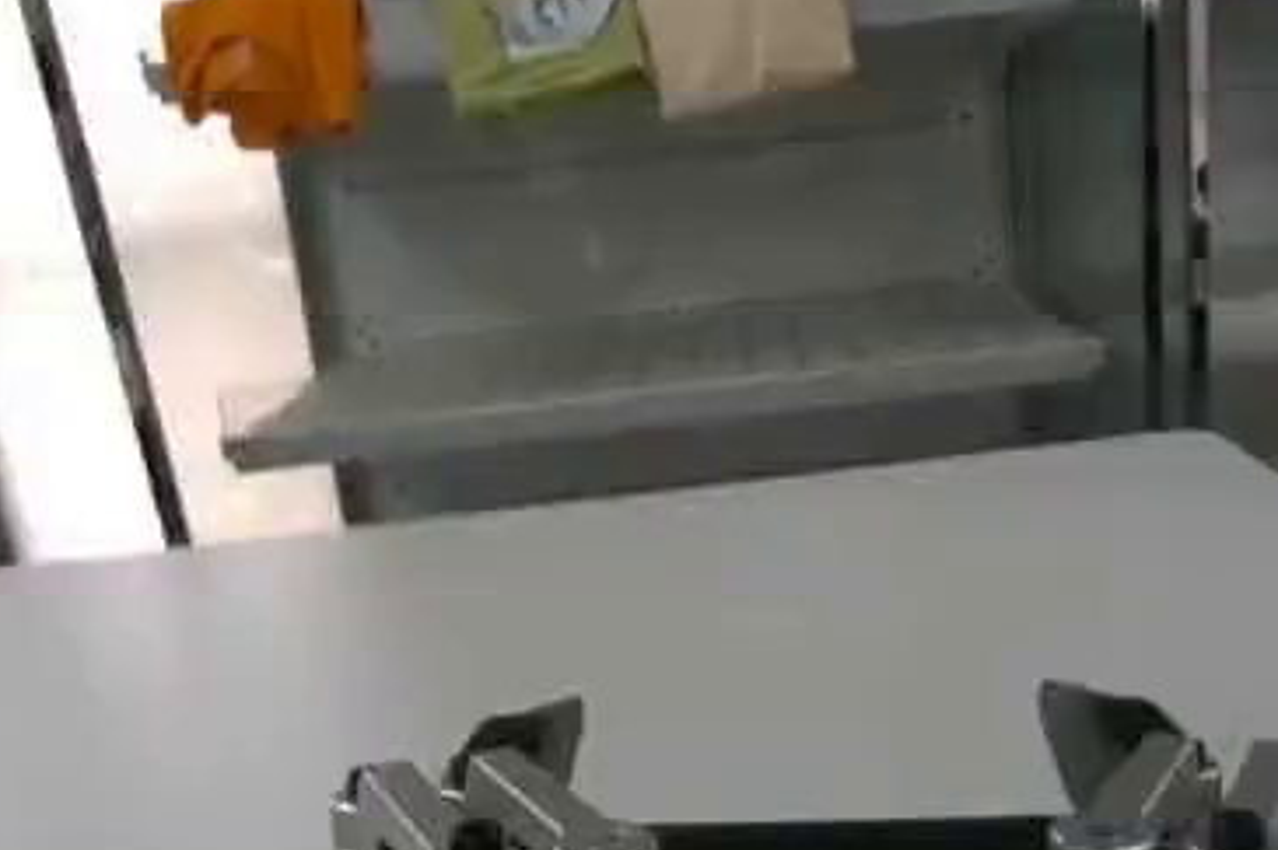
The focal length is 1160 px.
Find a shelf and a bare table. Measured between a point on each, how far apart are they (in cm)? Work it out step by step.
Shelf: pixel (674, 372), depth ≈ 123.7 cm
Bare table: pixel (180, 722), depth ≈ 44.8 cm
Difference across the image ≈ 23.5 cm
Depth difference = 123.7 - 44.8 = 78.9 cm
Distance = √(difference across the image² + depth difference²) = √(23.5² + 78.9²) = 82.3 cm
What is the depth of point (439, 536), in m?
0.628
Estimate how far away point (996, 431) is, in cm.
154.7
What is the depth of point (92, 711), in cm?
46.7
